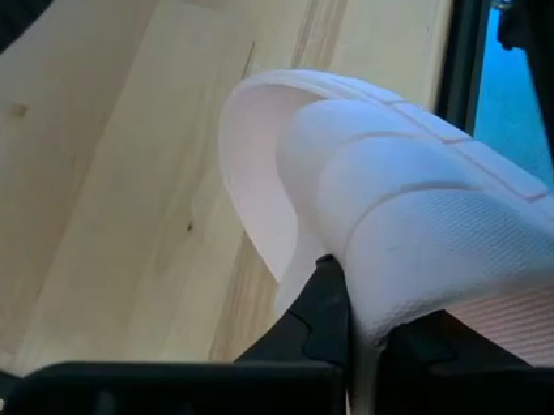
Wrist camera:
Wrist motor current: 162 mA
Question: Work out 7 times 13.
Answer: 91

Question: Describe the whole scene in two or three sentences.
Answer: A black gripper is holding a soft, pale white-pink item that curves over in folded layers, with thin reddish lines and a textured surface. Behind it is a light wooden surface with visible grain and small knots. A dark edge and a patch of bright blue appear at the upper right.

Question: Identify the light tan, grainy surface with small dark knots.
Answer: It is a wooden surface, such as a tabletop.

Question: How much further from the lens than the point at (401,225) is pixel (310,61) in mm?
Answer: 190 mm

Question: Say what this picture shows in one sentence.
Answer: It shows a close-up of a black gripper holding a curved, layered whitish item over light-coloured wood.

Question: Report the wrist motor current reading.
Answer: The wrist motor current is 162 mA.

